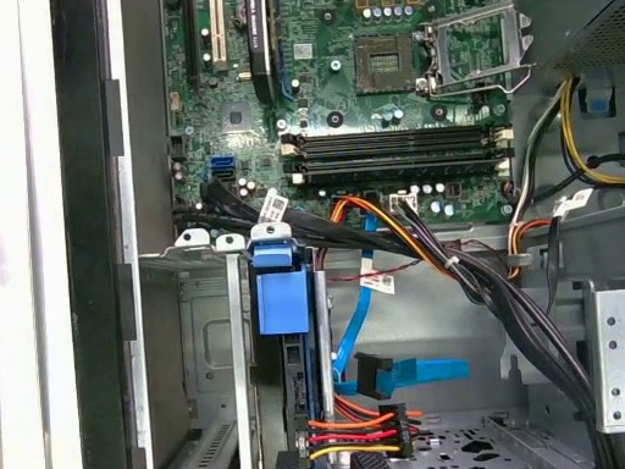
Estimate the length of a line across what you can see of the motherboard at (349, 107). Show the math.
Actual size ≈ 24.3 cm
Endpoints: (169, 107), (508, 107)
Size in pixels = 508 − 169 = 339 px
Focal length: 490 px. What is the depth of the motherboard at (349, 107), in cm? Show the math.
Depth = focal length × actual size ÷ size in pixels = 490 × 24.3 ÷ 339 = 35.1 cm
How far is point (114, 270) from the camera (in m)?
0.194
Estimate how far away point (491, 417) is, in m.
0.361
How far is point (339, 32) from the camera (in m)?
0.348
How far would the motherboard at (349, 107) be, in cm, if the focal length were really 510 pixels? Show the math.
Depth = focal length × actual size ÷ size in pixels = 510 × 24.3 ÷ 339 = 36.6 cm
